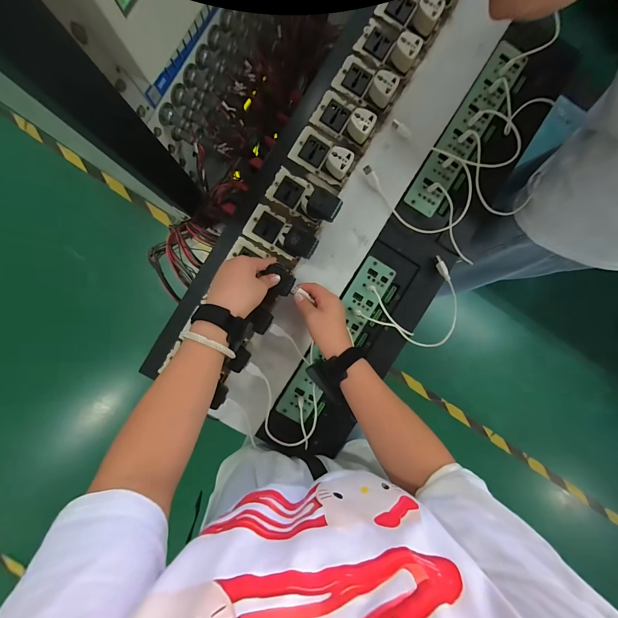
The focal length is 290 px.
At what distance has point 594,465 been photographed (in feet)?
4.688

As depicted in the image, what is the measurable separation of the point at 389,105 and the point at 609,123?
1.033 ft

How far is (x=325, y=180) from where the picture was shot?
492 mm

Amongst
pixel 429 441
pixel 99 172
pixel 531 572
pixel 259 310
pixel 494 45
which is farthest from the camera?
pixel 99 172

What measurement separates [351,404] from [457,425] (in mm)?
1143

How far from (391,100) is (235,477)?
67.0 cm

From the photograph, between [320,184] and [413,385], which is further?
[413,385]

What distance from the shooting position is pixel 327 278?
0.490m

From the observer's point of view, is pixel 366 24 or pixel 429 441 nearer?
pixel 429 441

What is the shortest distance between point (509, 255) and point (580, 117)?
26.4cm

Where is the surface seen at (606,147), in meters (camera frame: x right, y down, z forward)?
(0.429, -0.233, 0.413)

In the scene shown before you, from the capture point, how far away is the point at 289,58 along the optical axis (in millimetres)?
560

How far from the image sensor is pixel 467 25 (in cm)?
48.2

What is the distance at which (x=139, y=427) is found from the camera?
0.953 feet

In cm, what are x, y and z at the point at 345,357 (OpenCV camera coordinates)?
(5.2, 6.9, 40.3)

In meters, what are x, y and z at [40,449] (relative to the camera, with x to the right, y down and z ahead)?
(-1.418, 0.740, 1.505)

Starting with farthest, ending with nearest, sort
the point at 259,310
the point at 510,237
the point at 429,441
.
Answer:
the point at 510,237 → the point at 259,310 → the point at 429,441

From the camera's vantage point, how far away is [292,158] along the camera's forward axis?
486 millimetres

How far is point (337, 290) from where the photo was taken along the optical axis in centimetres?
49.7

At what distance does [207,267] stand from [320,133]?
11.76 inches

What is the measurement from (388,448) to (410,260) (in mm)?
317

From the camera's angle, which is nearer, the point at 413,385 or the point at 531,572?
the point at 531,572

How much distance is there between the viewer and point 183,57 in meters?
0.397
